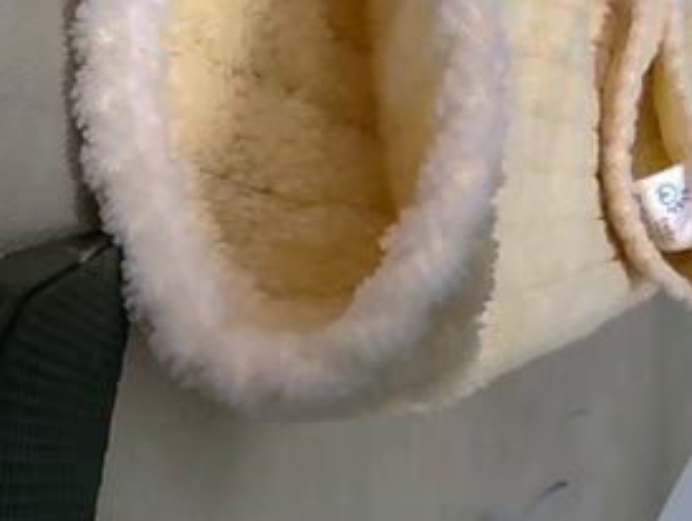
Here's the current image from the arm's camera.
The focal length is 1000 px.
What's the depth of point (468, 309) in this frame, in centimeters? Point (468, 309) sits about 8.7 centimeters away.
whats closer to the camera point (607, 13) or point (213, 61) It looks like point (213, 61) is nearer.
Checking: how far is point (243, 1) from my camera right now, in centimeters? 11.0 centimeters.
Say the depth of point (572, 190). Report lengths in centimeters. Estimated at 20.2 centimeters.
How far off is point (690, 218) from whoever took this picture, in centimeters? 24.6 centimeters or so.
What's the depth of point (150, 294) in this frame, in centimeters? The camera is 9.5 centimeters from point (150, 294).
